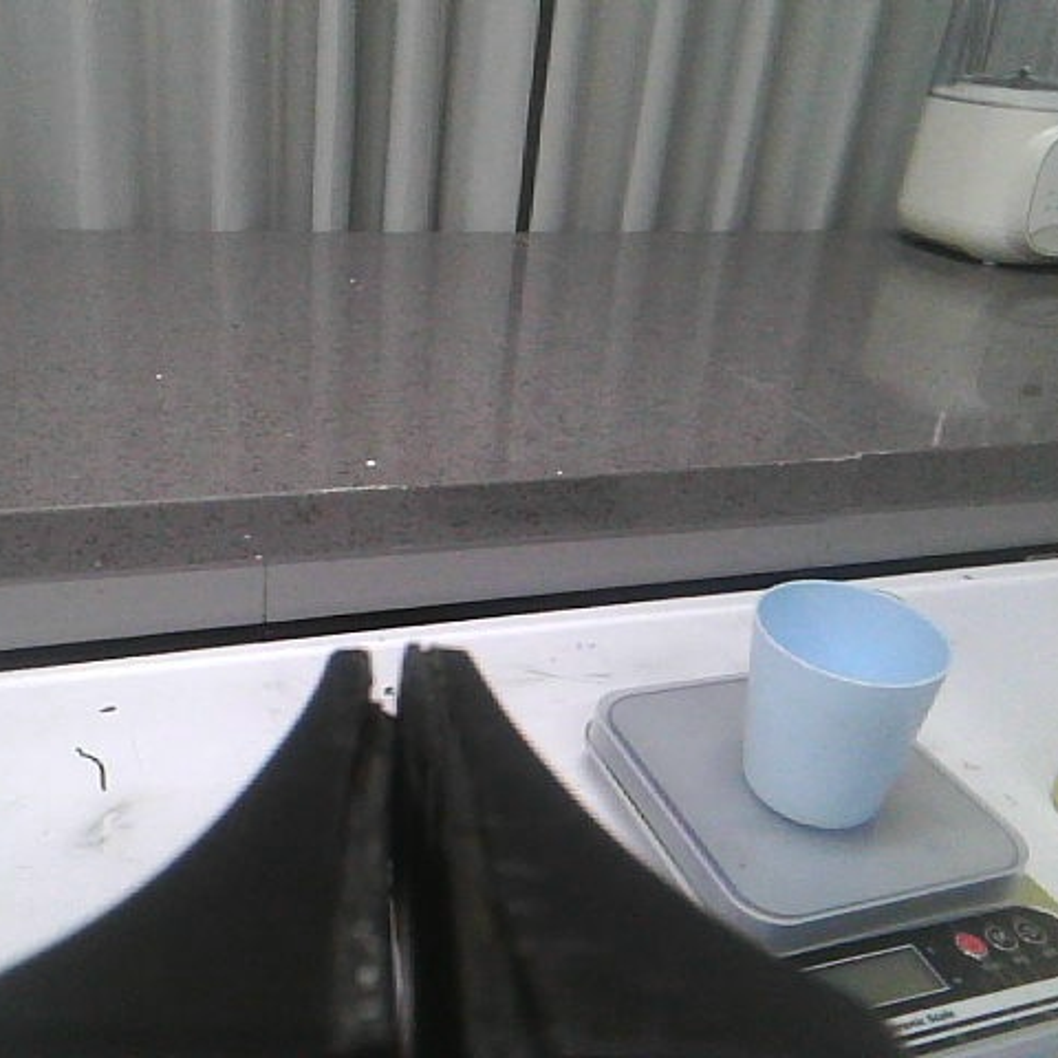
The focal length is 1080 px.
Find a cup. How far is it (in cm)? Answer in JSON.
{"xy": [860, 715], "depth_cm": 41.8}
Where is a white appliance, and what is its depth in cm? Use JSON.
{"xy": [1008, 164], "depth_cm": 114.7}
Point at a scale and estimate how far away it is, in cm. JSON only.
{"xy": [915, 913], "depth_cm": 43.1}
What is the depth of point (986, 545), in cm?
75.8
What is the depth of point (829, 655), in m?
0.465
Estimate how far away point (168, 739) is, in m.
0.544
